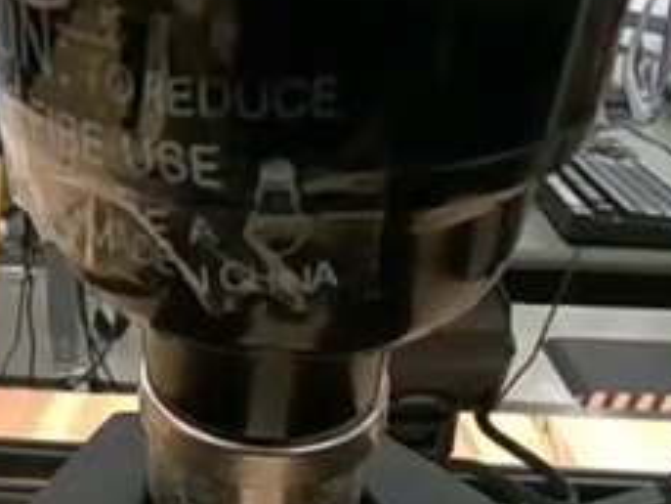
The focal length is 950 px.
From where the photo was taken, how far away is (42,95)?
0.194ft

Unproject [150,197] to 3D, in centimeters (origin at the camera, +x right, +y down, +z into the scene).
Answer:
(-1.2, -0.3, 5.9)

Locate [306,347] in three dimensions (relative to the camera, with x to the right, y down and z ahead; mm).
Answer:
(-2, 7, 67)

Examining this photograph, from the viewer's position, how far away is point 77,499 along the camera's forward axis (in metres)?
0.077

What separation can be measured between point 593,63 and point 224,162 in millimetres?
24

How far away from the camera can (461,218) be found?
0.065m

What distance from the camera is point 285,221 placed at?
60 millimetres

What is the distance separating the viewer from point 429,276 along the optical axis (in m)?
0.067

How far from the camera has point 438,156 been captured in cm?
6.0

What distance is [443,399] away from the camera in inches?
21.62

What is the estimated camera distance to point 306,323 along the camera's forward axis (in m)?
0.065

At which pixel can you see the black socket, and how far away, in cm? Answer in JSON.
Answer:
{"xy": [268, 92], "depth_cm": 5.5}

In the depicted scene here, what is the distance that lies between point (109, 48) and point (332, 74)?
1.3 cm

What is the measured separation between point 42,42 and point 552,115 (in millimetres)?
32
